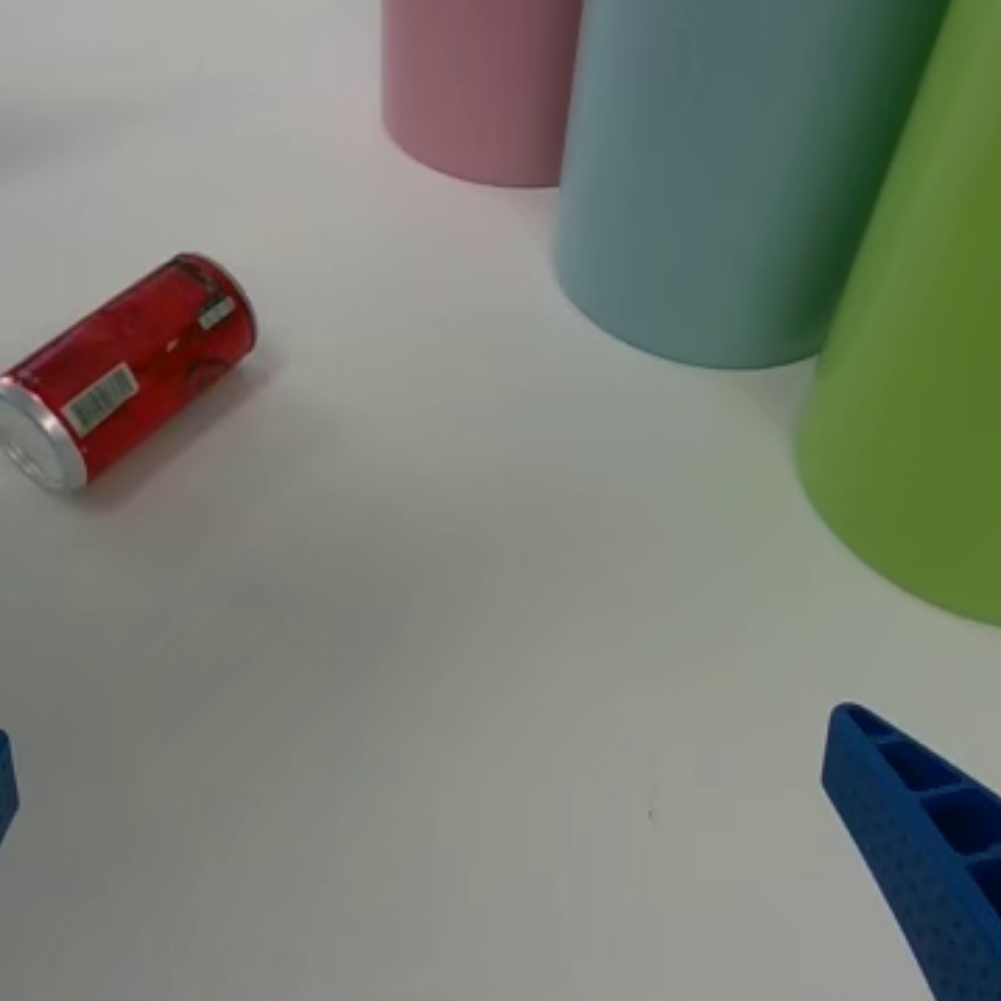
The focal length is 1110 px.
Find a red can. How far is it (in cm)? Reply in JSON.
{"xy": [74, 409], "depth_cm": 40.2}
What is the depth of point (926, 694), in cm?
38.4
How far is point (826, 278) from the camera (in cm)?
46.5
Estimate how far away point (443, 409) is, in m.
0.474
